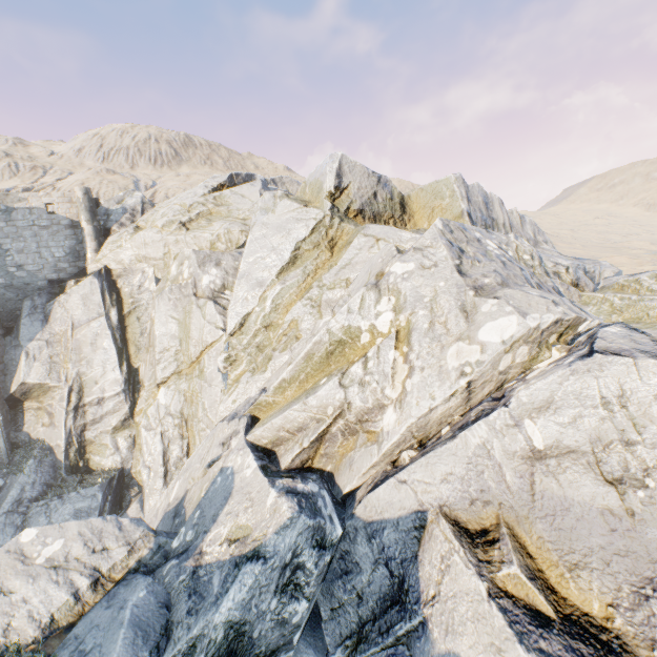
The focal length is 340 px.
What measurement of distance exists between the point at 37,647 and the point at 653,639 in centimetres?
982

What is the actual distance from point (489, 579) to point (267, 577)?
3.34 meters

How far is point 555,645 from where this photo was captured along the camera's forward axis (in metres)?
3.69

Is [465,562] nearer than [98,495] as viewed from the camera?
Yes

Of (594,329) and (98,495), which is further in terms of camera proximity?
(98,495)

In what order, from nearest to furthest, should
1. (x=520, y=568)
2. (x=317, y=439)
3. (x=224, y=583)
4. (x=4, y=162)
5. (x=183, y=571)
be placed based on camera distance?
(x=520, y=568) < (x=224, y=583) < (x=183, y=571) < (x=317, y=439) < (x=4, y=162)

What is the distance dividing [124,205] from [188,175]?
5006 centimetres

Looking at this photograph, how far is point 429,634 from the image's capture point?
15.3 feet

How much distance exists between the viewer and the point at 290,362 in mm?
12885

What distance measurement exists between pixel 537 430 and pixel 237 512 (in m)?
5.94

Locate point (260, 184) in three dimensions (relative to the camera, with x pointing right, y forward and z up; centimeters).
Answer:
(-517, 2534, 1095)

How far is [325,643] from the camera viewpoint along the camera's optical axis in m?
6.09

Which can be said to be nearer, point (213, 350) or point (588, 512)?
point (588, 512)

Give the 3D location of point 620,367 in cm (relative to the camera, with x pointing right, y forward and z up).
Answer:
(437, 506, -57)

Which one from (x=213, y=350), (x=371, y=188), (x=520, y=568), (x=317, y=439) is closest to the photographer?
(x=520, y=568)

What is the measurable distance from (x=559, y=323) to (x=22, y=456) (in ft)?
91.8

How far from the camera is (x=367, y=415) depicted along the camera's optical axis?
7.64m

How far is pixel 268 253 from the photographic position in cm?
1644

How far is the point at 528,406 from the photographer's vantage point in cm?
556

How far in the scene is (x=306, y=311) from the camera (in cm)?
1456

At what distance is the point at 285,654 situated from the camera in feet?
18.9

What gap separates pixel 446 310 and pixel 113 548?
957 cm

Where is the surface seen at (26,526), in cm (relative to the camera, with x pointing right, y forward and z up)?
(-1619, 1804, -1058)
